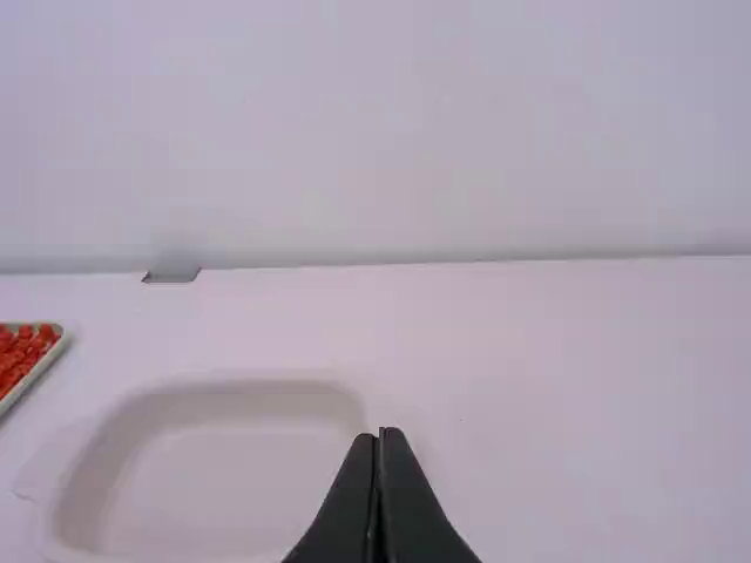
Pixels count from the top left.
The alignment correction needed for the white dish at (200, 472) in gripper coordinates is 4.9 inches to the left and 7.1 inches down.
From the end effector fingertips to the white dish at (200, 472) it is 10.6 inches.
